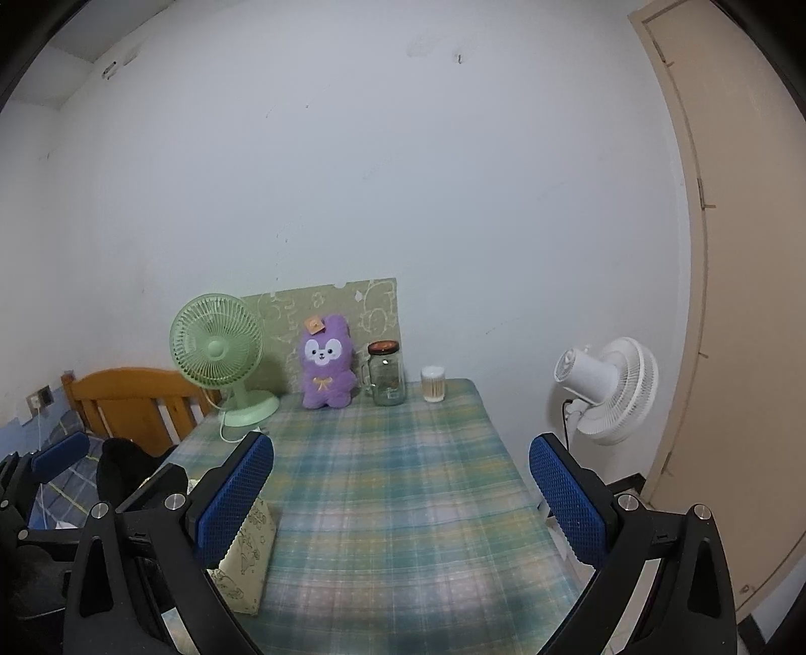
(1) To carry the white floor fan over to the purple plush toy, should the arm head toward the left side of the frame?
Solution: Yes
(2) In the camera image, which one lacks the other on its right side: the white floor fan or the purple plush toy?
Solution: The white floor fan
